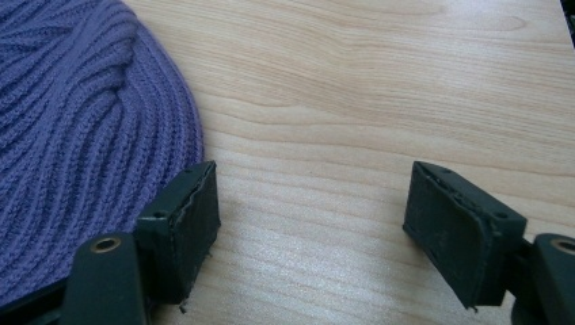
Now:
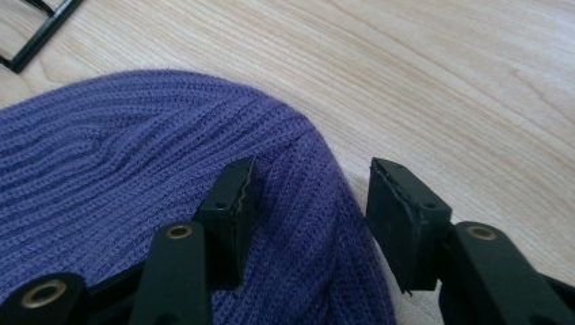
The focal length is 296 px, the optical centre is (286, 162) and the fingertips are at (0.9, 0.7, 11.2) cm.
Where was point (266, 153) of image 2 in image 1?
[79, 5]
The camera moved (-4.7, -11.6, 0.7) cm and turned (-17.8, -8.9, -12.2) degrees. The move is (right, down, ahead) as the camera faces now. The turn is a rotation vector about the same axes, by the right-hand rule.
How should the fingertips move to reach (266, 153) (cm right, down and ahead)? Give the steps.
Match in image 1: (79, 5)
Lens distortion: small
Corrected for the turn = (79, 5) rotated by (17.8, 8.9, 12.2) degrees = (149, -164)
Parallax in y = -164 − 153 = -317 px
Pixels from centre = -164 − 162 = -326 px
Depth = (focal length × move down − pixels from centre × move ahead) ÷ parallax = (296 × (-11.6) − (-326) × 0.7) ÷ (-317) = (-3433.6 − (-228.2)) ÷ (-317) = -3205.4 ÷ (-317) = 10.1 cm
Right of the camera = (x − centre x) × depth ÷ focal length = (266 − 286) × 10.1 ÷ 296 = -0.7 cm
Down from the camera = (y − centre y) × depth ÷ focal length = (153 − 162) × 10.1 ÷ 296 = -0.3 cm
Offset = (right, down, depth) − fingertips = (-0.7, -0.3, 10.1) − (0.9, 0.7, 11.2) = (-1.6, -1.0, -1.1) cm
Between the fingers? maybe
